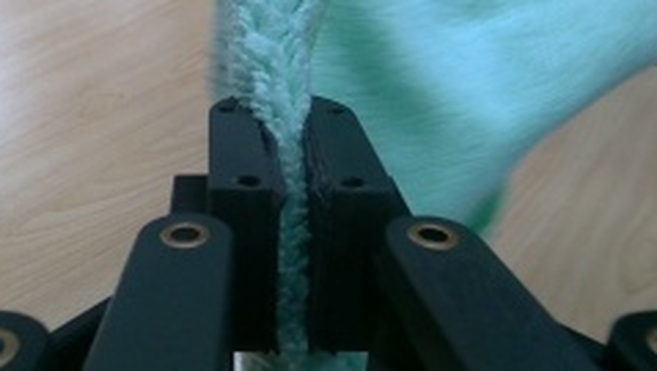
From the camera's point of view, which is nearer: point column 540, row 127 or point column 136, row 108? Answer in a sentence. Point column 540, row 127 sits closer.
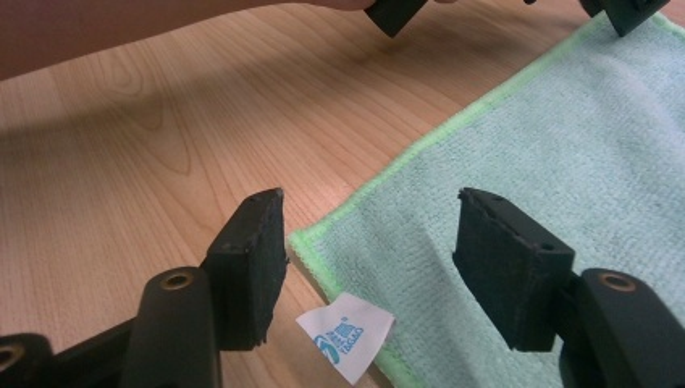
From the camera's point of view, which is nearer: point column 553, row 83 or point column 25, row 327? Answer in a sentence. Point column 25, row 327 sits closer.
